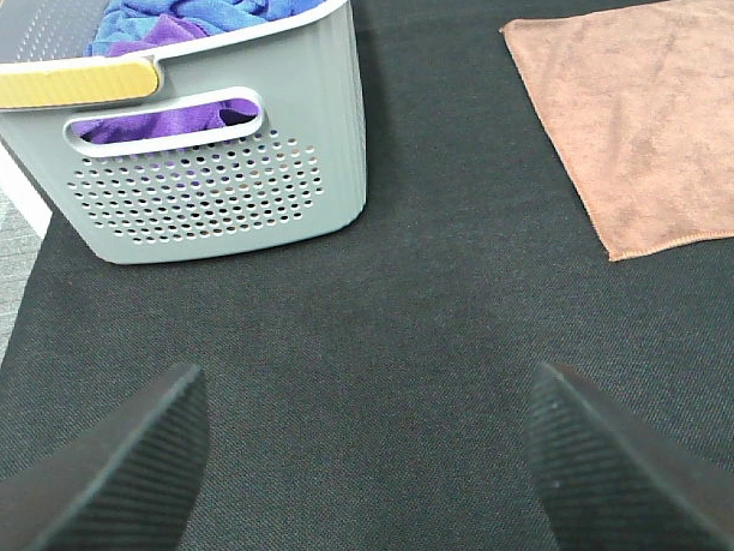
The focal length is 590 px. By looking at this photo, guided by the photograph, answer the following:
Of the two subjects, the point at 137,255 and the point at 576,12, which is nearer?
the point at 137,255

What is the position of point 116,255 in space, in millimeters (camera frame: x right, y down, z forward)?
(-189, -16, 450)

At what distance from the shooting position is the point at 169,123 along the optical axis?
1.239ft

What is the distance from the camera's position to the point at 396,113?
567 mm

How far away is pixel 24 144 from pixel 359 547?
30.2 centimetres

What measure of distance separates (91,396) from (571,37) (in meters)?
0.559

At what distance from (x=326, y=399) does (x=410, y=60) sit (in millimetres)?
390

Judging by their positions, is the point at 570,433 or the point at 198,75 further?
the point at 198,75

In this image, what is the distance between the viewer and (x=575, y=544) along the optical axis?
9.7 centimetres

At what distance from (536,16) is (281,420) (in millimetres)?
519

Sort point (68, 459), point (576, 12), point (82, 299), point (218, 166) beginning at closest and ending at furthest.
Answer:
point (68, 459)
point (218, 166)
point (82, 299)
point (576, 12)

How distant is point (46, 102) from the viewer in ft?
1.040

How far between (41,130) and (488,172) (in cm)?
33.5

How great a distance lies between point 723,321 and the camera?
39.9 centimetres

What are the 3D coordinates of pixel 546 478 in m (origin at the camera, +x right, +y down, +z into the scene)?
(0.032, 0.036, 0.107)

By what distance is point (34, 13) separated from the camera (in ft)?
1.388

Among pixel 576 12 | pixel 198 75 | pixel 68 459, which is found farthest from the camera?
pixel 576 12

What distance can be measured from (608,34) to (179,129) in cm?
46.4

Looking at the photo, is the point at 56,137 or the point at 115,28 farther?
the point at 115,28

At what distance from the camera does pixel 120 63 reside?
0.301 meters

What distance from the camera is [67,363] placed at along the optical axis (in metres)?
0.429

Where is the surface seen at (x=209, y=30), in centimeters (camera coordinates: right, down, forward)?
(-12.8, -19.8, 47.5)

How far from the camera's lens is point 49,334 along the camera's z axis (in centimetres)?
44.7
